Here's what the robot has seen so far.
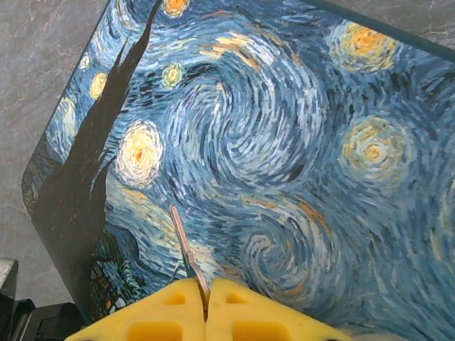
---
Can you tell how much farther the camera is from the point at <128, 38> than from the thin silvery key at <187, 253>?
2.8 cm, approximately.

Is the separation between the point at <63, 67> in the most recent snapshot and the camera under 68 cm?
yes

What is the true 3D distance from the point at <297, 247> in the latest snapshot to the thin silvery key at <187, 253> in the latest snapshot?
About 3.4 cm apart.

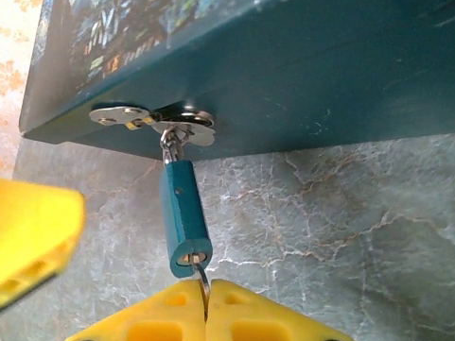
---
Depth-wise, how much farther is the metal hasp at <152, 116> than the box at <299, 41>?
4.1 cm more distance.

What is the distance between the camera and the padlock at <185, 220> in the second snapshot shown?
The padlock at <185, 220> in the second snapshot shown sits about 9.1 cm away.

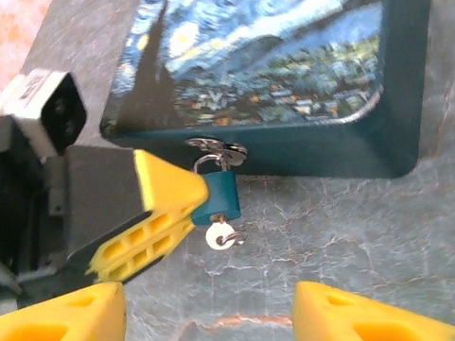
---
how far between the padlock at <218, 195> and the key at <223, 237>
They're about 2.1 cm apart.

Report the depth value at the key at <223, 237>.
I'd say 18.3 cm.

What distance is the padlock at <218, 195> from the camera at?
About 18.8 cm from the camera.

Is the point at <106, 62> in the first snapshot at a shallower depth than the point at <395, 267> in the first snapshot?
no

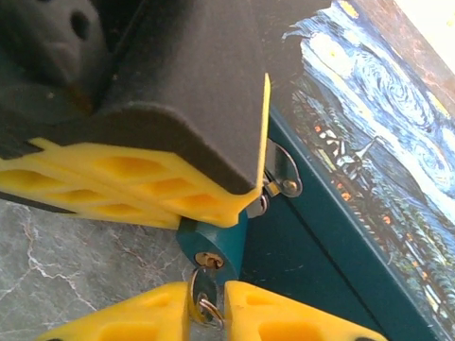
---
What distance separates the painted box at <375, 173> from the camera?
13.4 cm.

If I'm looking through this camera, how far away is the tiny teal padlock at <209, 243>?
About 9.4 cm.

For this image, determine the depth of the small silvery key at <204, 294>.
About 9.4 cm from the camera.

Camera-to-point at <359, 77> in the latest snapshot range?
Its depth is about 16.5 cm.

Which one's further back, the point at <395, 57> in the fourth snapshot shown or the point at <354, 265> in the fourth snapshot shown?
I think the point at <395, 57> in the fourth snapshot shown.

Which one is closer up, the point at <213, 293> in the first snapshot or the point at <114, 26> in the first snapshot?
Closer: the point at <213, 293> in the first snapshot

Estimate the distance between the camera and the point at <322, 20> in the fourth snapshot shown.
It's roughly 17.3 cm from the lens.

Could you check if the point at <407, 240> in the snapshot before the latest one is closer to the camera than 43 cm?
yes

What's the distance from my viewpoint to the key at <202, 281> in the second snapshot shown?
The camera is 8.9 cm from the key at <202, 281> in the second snapshot shown.

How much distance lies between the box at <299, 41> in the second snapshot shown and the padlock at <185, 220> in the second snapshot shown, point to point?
Straight line: 5.3 cm.

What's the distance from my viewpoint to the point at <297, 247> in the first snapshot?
Depth: 9.3 cm.

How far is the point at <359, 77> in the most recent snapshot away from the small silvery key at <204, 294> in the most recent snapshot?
Roughly 12.0 cm in a straight line.

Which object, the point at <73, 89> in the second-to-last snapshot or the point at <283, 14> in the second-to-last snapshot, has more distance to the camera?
I'd go with the point at <73, 89> in the second-to-last snapshot.

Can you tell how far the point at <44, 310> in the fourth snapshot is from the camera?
13.0 cm from the camera.

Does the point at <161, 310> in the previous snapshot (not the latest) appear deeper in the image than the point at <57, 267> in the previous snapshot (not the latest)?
yes

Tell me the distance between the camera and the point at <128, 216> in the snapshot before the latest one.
It's about 15.4 cm away.

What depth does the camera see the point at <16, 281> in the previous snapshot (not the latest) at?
That's 14.6 cm.

